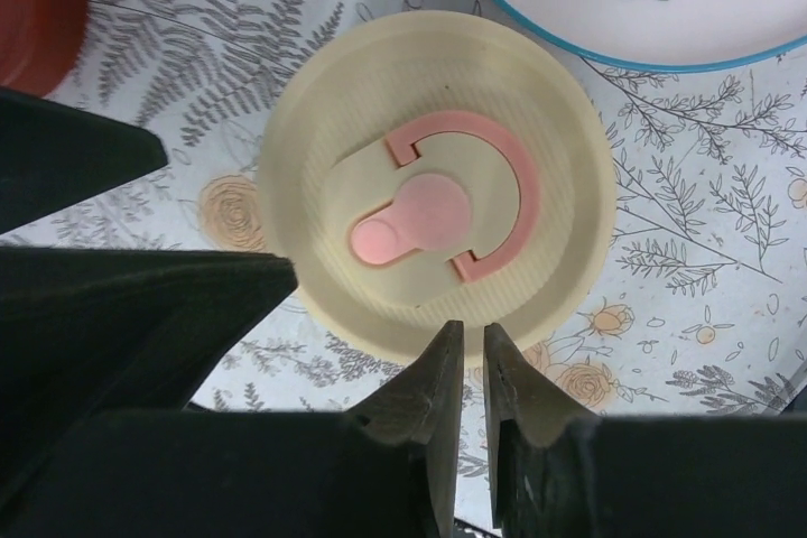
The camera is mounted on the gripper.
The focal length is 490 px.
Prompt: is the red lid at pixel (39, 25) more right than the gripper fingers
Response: no

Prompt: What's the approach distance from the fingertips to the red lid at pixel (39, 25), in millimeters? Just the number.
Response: 112

